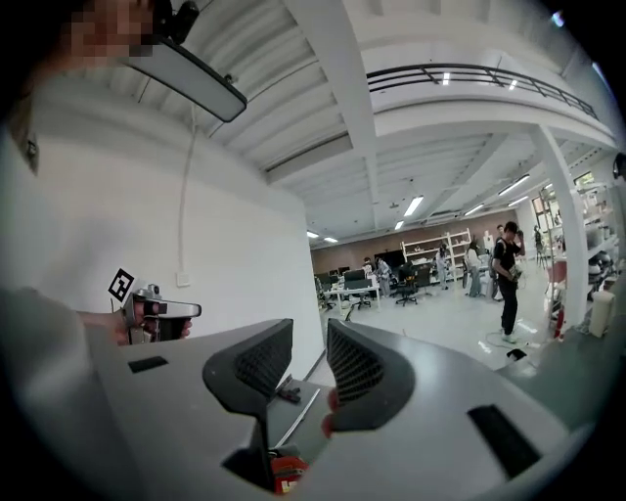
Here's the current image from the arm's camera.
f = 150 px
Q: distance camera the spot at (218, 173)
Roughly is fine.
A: 113 cm
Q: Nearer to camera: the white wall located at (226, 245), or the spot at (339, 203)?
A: The white wall located at (226, 245)
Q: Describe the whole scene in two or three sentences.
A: A fisheye view looks out past a gripper with two dark, textured fingertips into a large, bright indoor workspace with white walls. On the left, a hand holds a device near a black-and-white square marker, while on the right a person in dark clothes stands on the pale floor. Desks, office chairs, shelves and several other people are in the background, with a railed upper level above.
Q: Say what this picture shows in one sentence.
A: It shows a gripper's wide-angle view of a spacious white workshop or office with people, desks and shelving in the background.
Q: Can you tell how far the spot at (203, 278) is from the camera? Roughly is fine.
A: 91 cm
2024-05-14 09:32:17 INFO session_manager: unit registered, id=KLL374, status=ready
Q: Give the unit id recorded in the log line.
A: KLL374
